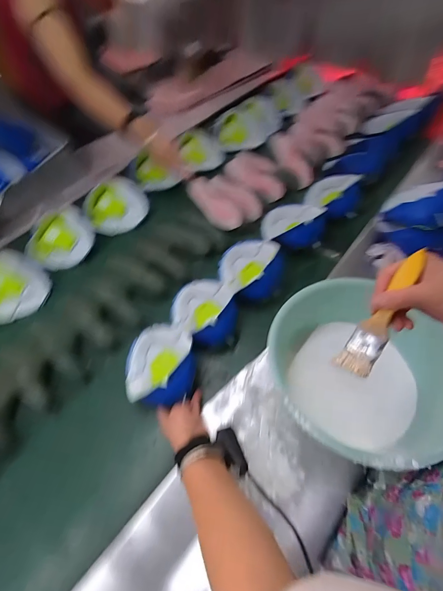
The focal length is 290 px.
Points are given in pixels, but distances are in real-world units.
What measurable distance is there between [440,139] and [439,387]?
0.984 meters

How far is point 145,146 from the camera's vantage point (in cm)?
90.4

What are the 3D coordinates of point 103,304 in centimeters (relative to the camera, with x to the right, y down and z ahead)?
(-27.2, 2.1, 67.6)

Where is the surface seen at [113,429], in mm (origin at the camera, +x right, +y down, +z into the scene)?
(-235, 293, 644)

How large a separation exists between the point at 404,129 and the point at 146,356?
1141 mm

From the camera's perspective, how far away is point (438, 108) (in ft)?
3.518

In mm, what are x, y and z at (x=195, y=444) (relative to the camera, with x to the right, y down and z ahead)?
(-36, 205, 405)

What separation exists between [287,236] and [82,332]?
0.532m

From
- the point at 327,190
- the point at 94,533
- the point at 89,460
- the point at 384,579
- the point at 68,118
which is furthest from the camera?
the point at 68,118

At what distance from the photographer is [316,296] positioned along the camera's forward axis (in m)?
0.569

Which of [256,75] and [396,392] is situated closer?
[396,392]

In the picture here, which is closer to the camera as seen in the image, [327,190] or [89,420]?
[89,420]

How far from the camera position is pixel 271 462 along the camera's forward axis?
49.7 cm

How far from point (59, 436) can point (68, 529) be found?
0.160 meters

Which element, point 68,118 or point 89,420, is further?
point 68,118

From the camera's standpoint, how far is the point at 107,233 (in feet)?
2.848

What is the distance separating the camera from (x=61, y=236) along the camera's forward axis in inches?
33.08

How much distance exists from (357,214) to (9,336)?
3.049 feet

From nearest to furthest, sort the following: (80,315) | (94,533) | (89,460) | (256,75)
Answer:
(94,533) < (89,460) < (80,315) < (256,75)

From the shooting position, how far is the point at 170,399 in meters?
0.547

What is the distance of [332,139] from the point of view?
1.012 metres

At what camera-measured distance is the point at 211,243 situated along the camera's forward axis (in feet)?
2.575

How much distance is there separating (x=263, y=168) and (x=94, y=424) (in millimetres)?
838
